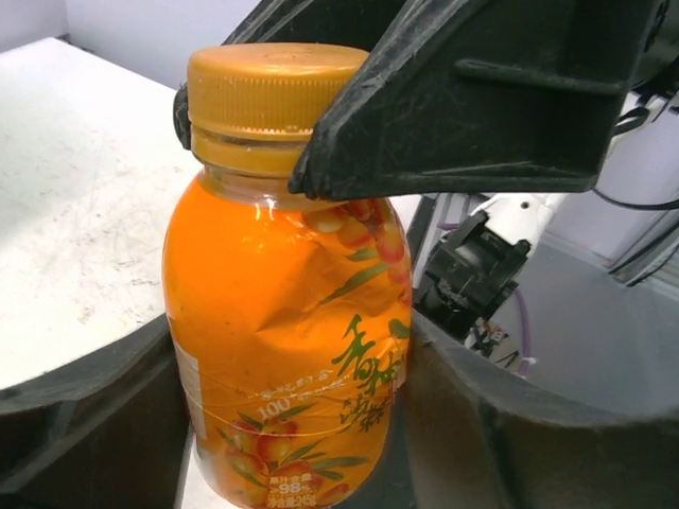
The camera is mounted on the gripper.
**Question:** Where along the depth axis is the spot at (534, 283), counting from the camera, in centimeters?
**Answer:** 65.2 centimeters

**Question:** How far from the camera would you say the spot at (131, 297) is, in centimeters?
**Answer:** 45.7 centimeters

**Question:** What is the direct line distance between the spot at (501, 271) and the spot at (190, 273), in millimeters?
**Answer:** 372 millimeters

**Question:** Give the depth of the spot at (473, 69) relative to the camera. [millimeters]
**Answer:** 92 millimeters

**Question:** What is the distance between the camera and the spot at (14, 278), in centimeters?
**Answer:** 43.4 centimeters

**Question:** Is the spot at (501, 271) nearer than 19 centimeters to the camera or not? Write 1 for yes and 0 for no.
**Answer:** 0

